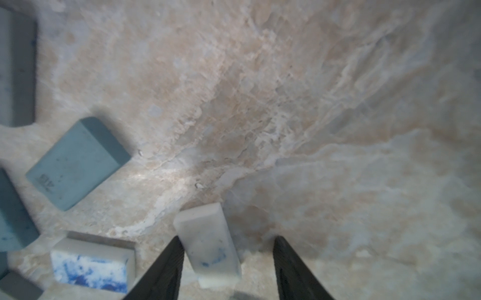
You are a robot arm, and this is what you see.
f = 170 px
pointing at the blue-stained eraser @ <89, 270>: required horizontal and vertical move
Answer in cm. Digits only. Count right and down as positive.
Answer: -8.1, 1.4
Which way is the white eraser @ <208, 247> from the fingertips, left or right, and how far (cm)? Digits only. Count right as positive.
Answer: -1.2
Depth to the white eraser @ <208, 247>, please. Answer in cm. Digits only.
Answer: 8.6
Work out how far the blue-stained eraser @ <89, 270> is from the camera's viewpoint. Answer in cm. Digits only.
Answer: 9.7
